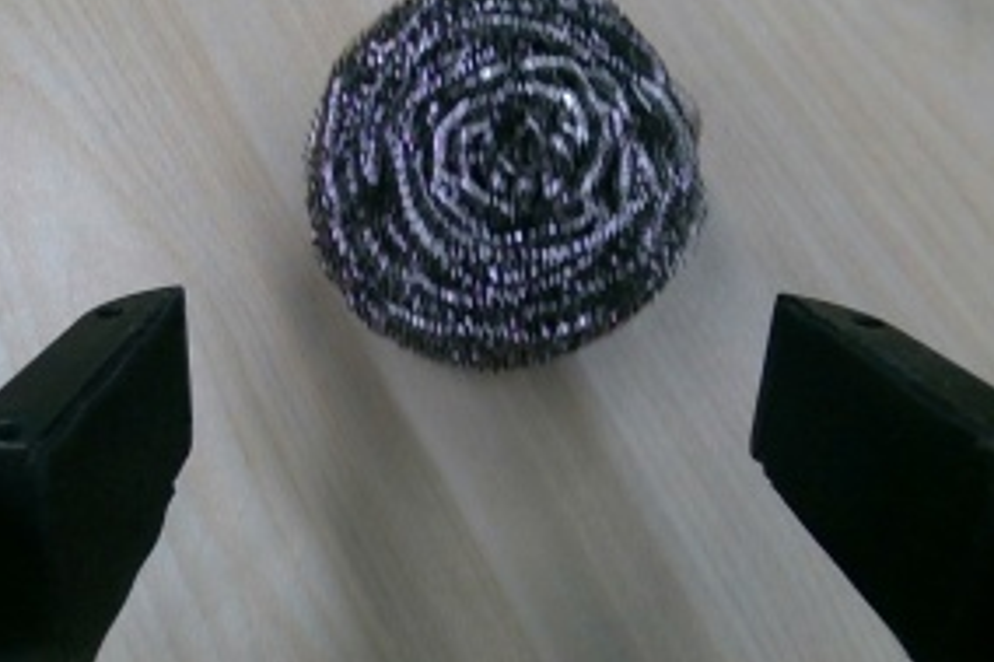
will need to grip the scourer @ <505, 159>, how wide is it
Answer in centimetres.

5.6

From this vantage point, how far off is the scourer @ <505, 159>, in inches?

4.1

